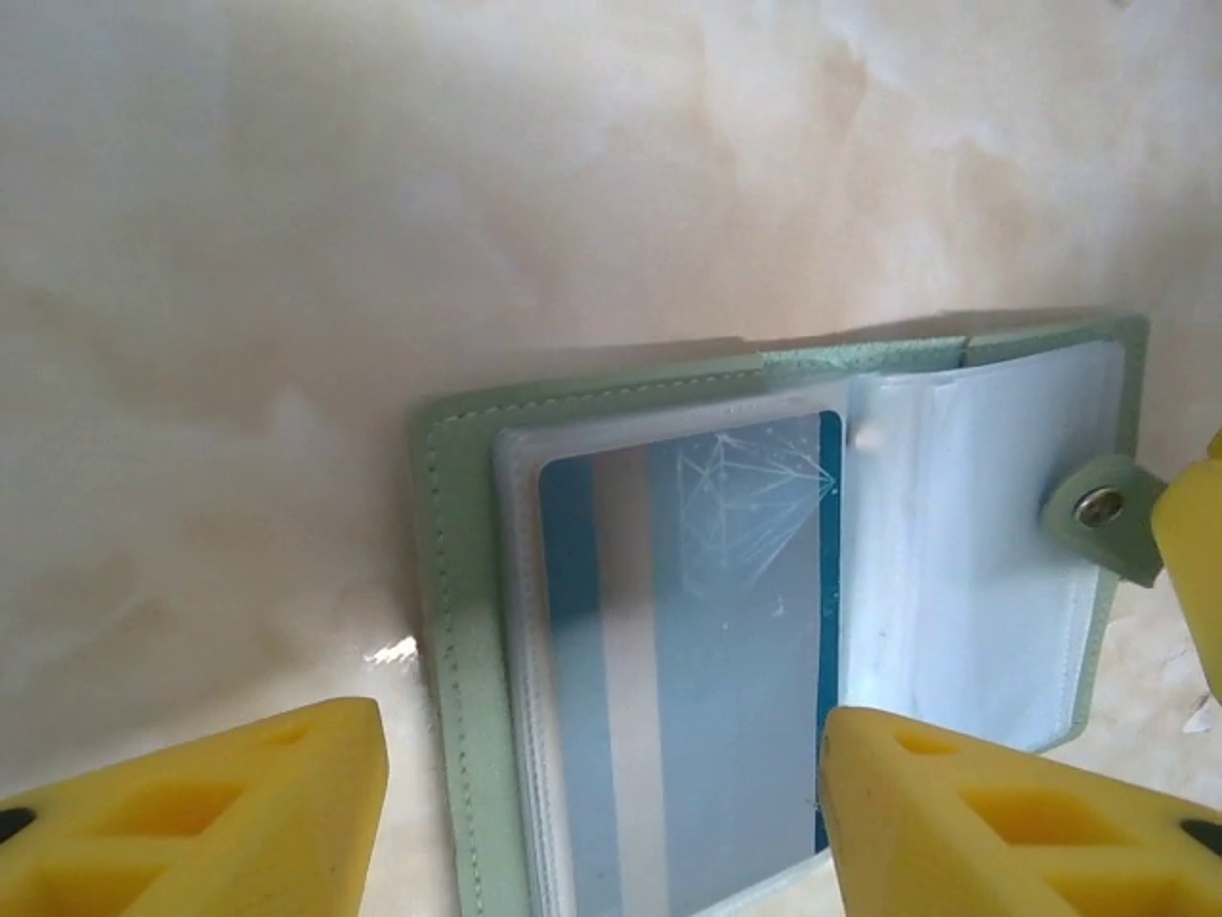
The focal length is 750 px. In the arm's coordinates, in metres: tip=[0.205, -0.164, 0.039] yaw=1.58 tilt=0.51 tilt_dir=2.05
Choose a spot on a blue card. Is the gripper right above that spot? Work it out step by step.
Blue card: at (669, 650)
Going straight down, the gripper lands at: (535, 657)
Error right in the picture ≈ 0.022 m
Error up in the picture ≈ -0.002 m
Picture right, in the arm's axes = (cos(yaw), sin(yaw)) = (cos(1.58), sin(1.58)) = (-0.009, 1.000)
Picture up, in the arm's axes = (-sin(yaw), cos(yaw)) = (-1.000, -0.009)
Move = error right × picture right + error up × picture up = 0.022 × (-0.009, 1.000) + (-0.002) × (-1.000, -0.009) = (0.002, 0.022) m
New position = tip + move = (0.205, -0.164) + (0.002, 0.022) = (0.207, -0.142) m
Distance to move = √(0.002² + 0.022²) = 0.022 m
Lined up (within 0.02 m)? 0.022 ≥ 0.02, so no
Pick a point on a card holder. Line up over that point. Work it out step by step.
Card holder: at (451, 574)
Going straight down, the gripper lands at: (535, 657)
Error right in the picture ≈ -0.012 m
Error up in the picture ≈ 0.014 m
Picture right, in the arm's axes = (cos(yaw), sin(yaw)) = (cos(1.58), sin(1.58)) = (-0.009, 1.000)
Picture up, in the arm's axes = (-sin(yaw), cos(yaw)) = (-1.000, -0.009)
Move = error right × picture right + error up × picture up = -0.012 × (-0.009, 1.000) + 0.014 × (-1.000, -0.009) = (-0.014, -0.012) m
New position = tip + move = (0.205, -0.164) + (-0.014, -0.012) = (0.191, -0.176) m
Distance to move = √((-0.014)² + (-0.012)²) = 0.018 m
Lined up already (within 0.02 m)? 0.018 < 0.02, so yes
